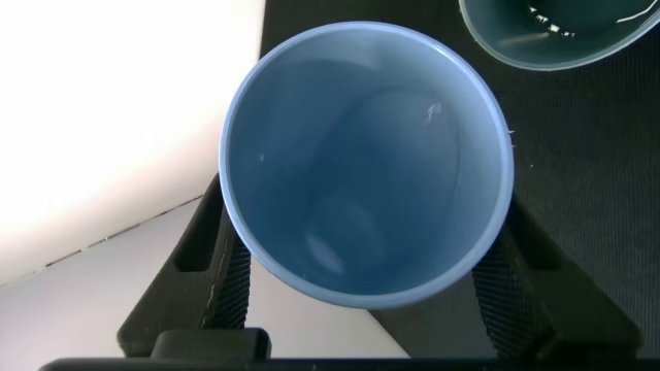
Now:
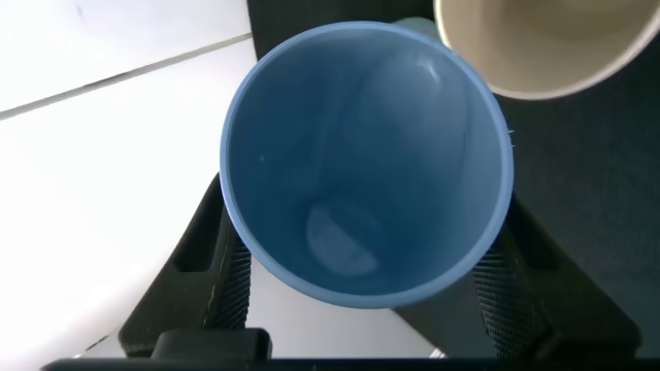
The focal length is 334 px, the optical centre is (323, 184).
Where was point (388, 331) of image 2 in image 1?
[357, 333]
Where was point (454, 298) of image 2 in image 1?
[473, 313]
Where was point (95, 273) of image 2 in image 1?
out of view
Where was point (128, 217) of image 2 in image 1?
[18, 132]
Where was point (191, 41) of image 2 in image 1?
out of view
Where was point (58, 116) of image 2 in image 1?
out of view
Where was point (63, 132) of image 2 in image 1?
out of view
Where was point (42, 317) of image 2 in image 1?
out of view
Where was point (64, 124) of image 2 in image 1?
out of view
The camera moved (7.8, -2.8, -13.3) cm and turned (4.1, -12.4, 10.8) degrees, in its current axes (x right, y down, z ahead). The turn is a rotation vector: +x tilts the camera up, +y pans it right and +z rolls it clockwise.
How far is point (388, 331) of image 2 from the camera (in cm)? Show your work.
Match in image 1: (357, 333)
Lens distortion: small
With the camera's turn undone = (357, 333) rotated by (-4.1, 12.4, -10.8) degrees = (468, 355)
Parallax in x = 468 − 388 = 80 px
Pixels from centre = 468 − 323 = 145 px
Depth = (focal length × move right − pixels from centre × move ahead) ÷ parallax = (334 × 7.8 − 145 × (-13.3)) ÷ 80 = (2605.2 − (-1928.5)) ÷ 80 = 4533.7 ÷ 80 = 56.7 cm
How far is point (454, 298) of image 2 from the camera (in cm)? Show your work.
Match in image 1: (473, 313)
Lens distortion: small
With the camera's turn undone = (473, 313) rotated by (-4.1, 12.4, -10.8) degrees = (607, 319)
Parallax in x = 607 − 454 = 153 px
Pixels from centre = 607 − 323 = 284 px
Depth = (focal length × move right − pixels from centre × move ahead) ÷ parallax = (334 × 7.8 − 284 × (-13.3)) ÷ 153 = (2605.2 − (-3777.2)) ÷ 153 = 6382.4 ÷ 153 = 41.7 cm
